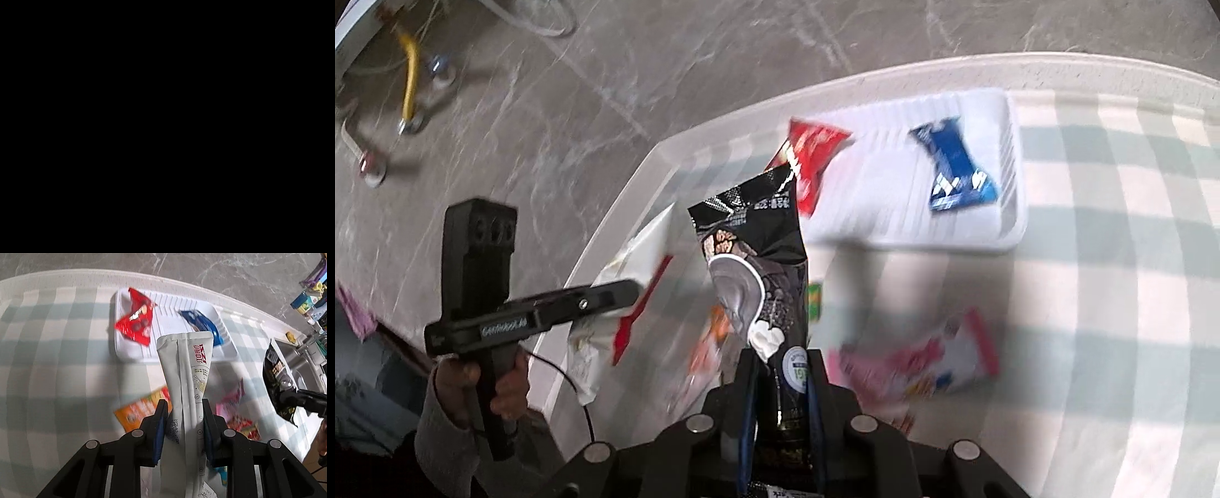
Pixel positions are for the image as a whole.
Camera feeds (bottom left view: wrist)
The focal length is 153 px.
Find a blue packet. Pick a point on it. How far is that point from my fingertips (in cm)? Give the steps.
Where the fingertips would meet: at (182, 405), depth ≈ 13.1 cm
Blue packet: at (202, 324), depth ≈ 35.3 cm
Forward = object depth - fingertip depth = 35.3 - 13.1 = 22.2 cm
Right of the fingertips ≈ 4.7 cm
Down from the fingertips ≈ -13.2 cm
Total distance = √(forward² + right² + down²) = √(22.2² + 4.7² + (-13.2)²) = 26.3 cm
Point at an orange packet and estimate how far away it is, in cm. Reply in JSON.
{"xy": [138, 409], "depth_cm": 21.4}
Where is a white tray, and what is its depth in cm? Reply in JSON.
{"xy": [167, 319], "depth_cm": 35.4}
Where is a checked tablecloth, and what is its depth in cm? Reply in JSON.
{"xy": [51, 367], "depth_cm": 18.1}
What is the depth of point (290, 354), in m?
0.891
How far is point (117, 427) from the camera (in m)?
0.194
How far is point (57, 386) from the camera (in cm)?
17.5
